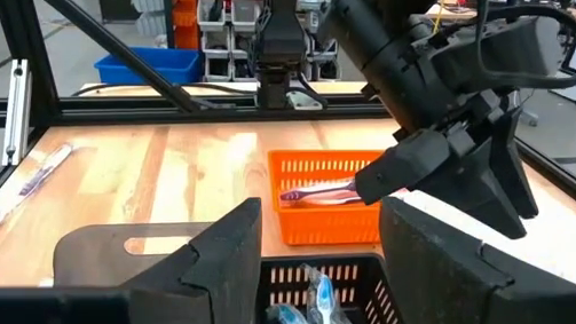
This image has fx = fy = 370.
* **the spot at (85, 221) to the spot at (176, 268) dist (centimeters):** 40
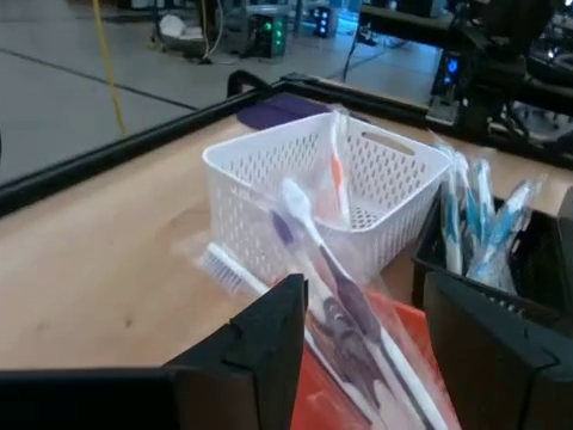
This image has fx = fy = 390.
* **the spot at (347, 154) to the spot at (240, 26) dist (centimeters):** 483
